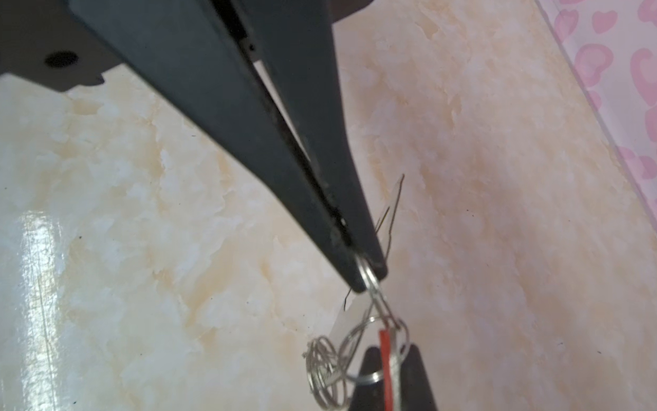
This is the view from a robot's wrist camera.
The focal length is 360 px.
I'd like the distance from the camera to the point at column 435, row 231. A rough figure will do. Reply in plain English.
From where the picture was taken, the point at column 435, row 231 is about 14 inches away.
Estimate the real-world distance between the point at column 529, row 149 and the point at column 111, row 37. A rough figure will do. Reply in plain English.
A string stretched from the point at column 529, row 149 to the point at column 111, row 37 would measure 17 inches.
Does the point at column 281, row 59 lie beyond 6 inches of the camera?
Nope
